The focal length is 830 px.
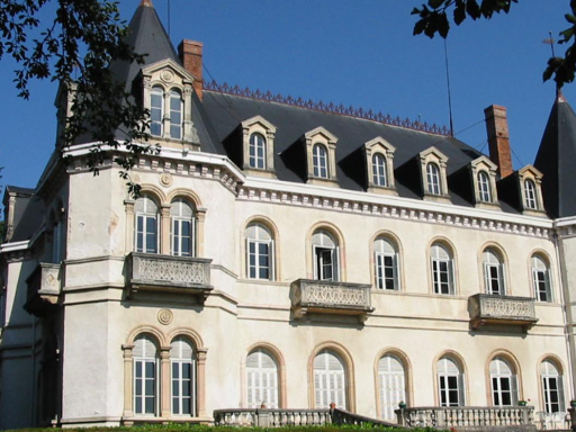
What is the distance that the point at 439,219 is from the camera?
3179cm

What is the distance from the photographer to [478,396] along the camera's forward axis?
3030cm

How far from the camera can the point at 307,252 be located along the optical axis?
29100 mm

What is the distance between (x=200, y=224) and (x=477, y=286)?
11805 mm

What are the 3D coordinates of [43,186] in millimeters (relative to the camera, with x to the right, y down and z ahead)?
(-8350, -1007, 28864)

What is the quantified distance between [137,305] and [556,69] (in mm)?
19546

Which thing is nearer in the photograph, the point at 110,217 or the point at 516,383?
the point at 110,217

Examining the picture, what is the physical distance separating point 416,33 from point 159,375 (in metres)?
19.2

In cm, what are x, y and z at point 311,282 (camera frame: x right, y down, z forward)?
(78, 225, 2783)

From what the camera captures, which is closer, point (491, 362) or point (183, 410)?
point (183, 410)

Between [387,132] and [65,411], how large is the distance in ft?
62.6

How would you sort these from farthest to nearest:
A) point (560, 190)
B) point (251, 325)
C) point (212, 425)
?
point (560, 190)
point (251, 325)
point (212, 425)

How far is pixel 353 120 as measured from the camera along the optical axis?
36165mm

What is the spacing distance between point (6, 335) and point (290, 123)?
46.1ft

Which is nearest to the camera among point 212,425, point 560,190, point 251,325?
point 212,425

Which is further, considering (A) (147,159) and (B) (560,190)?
(B) (560,190)

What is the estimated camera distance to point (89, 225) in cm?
2515

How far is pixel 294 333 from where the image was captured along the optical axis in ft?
91.7

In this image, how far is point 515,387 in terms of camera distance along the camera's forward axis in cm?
3123

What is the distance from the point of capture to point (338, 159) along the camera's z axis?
32249 mm

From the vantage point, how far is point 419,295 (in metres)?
30.4

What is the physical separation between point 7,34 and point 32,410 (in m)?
22.2

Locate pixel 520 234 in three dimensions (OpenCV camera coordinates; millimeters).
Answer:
(9428, 747, 33211)
